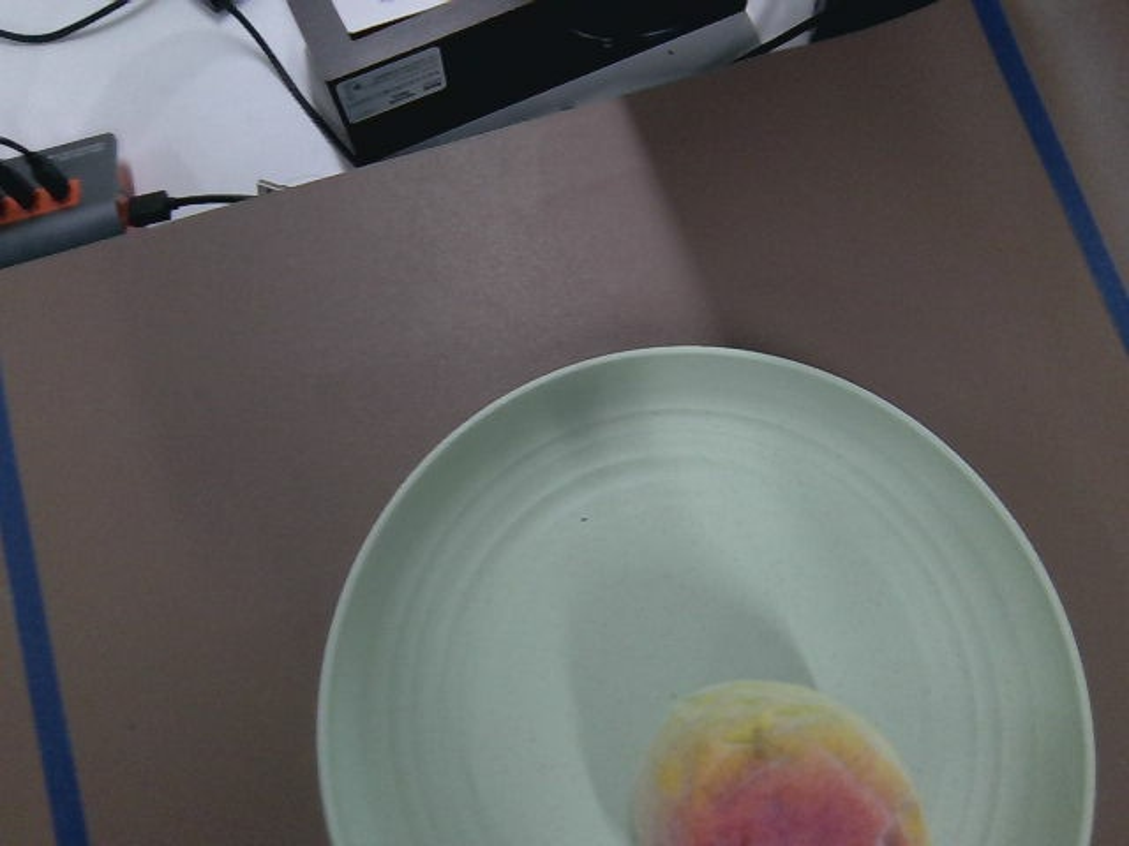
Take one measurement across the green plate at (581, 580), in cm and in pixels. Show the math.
Actual span ≈ 21.7 cm
Edges: (341, 596), (1057, 596)
Span in pixels = 1057 − 341 = 716 px
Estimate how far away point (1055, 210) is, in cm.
31.3
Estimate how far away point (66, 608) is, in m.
0.27
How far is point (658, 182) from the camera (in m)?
0.31
